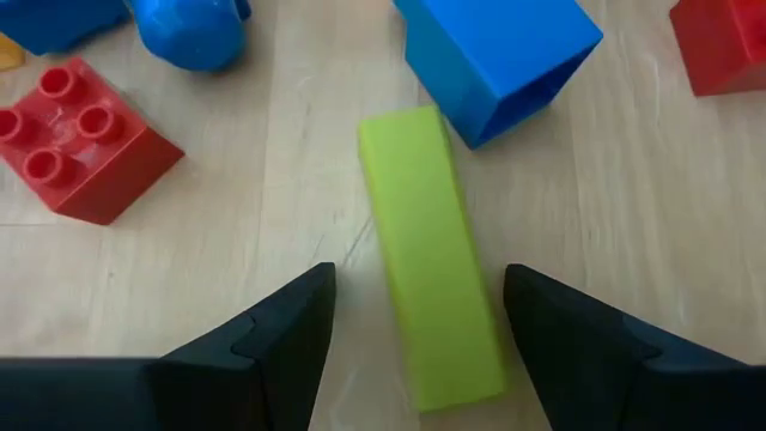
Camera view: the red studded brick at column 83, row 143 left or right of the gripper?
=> left
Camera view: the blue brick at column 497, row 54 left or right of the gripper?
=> right
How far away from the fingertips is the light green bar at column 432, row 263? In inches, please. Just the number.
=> 0.6
